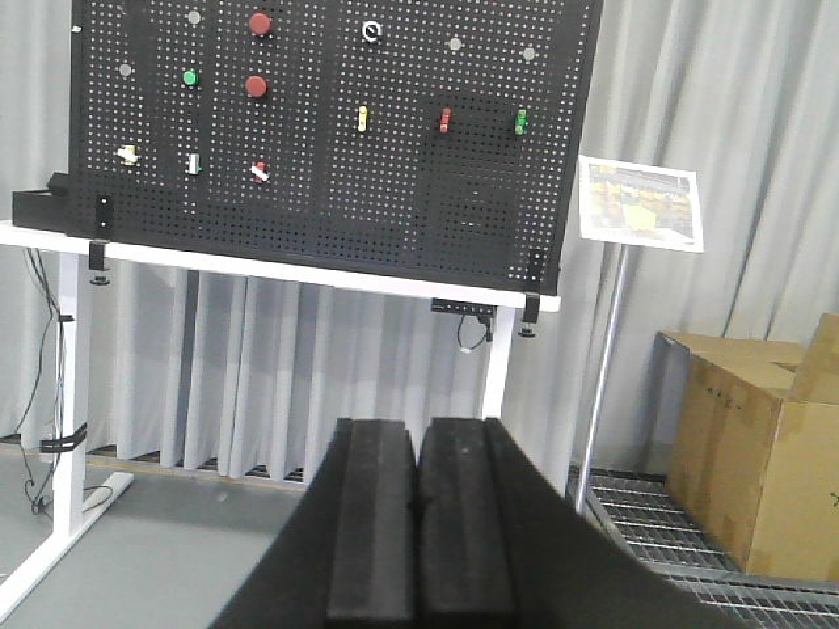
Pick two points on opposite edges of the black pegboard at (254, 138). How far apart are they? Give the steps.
Real size ≈ 99.1 cm
Edge pixels: (72, 134), (577, 147)
Size in pixels = √((577 − 72)² + (147 − 134)²) = 505 px
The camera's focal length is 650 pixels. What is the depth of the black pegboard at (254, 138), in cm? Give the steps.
Distance = focal length × real size ÷ size in pixels = 650 × 99.1 ÷ 505 = 127.6 cm
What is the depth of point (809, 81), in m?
2.006
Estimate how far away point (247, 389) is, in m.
2.062
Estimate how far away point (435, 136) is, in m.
1.288
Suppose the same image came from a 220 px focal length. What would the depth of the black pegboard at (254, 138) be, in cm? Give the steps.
Distance = focal length × real size ÷ size in pixels = 220 × 99.1 ÷ 505 = 43.2 cm
